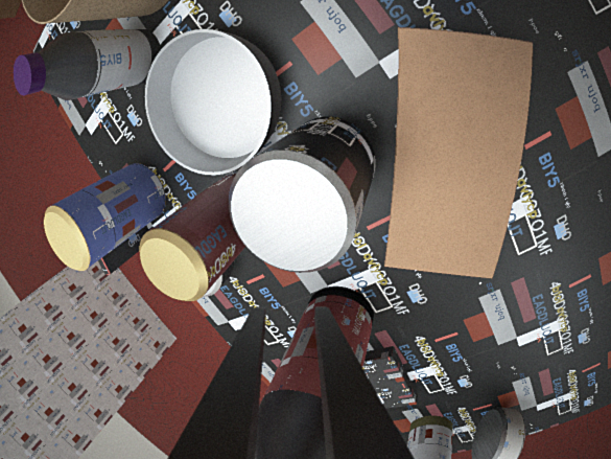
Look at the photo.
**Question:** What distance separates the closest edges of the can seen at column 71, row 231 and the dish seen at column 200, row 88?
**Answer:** about 5.5 cm

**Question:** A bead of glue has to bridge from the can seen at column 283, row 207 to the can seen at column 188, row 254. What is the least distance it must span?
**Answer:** about 1.3 cm

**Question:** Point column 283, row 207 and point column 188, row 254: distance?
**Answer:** about 6.1 cm

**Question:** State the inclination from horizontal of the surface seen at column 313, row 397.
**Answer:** about 89 deg

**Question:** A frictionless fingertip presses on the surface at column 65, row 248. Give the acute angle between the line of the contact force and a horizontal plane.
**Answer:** about 90 deg

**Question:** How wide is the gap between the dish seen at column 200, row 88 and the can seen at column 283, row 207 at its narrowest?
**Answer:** about 1.3 cm

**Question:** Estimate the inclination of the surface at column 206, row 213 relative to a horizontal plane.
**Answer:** about 90 deg

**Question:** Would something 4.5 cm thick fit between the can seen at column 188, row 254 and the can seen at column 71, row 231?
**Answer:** yes

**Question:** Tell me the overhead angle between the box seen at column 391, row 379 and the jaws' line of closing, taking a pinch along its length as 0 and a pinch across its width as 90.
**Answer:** about 60 deg

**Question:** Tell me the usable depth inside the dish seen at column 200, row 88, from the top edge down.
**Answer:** about 3.1 cm

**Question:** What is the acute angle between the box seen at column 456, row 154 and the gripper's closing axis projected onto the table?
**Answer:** about 88 deg

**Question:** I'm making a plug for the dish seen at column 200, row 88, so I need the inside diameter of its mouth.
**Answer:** about 11.5 cm

